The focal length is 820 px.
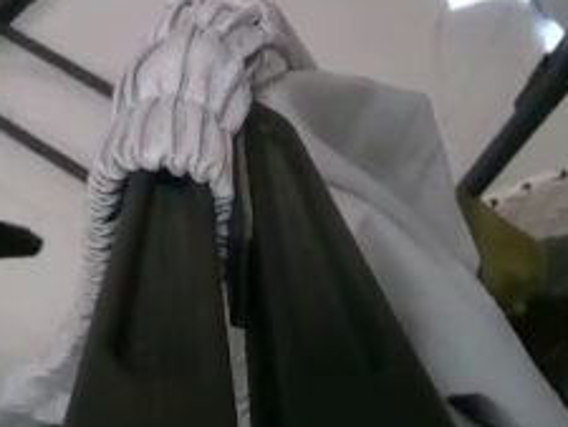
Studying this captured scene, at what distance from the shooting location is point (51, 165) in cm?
114.1

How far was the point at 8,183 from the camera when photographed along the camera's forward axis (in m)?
1.112

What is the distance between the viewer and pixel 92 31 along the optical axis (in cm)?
127.5

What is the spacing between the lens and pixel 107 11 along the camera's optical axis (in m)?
1.302

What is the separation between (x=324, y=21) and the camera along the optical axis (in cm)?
138.7

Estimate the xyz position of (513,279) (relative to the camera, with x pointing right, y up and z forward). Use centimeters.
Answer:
(16.8, -4.8, 65.6)

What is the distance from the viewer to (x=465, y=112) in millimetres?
1355

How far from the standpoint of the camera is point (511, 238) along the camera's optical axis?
0.651m

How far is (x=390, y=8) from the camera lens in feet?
4.692

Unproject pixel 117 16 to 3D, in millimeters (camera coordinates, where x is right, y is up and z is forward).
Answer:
(-274, 324, 1300)

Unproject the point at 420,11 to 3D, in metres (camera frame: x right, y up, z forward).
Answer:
(0.229, 0.350, 1.441)

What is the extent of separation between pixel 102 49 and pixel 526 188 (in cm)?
76.0

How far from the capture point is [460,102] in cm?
136.2
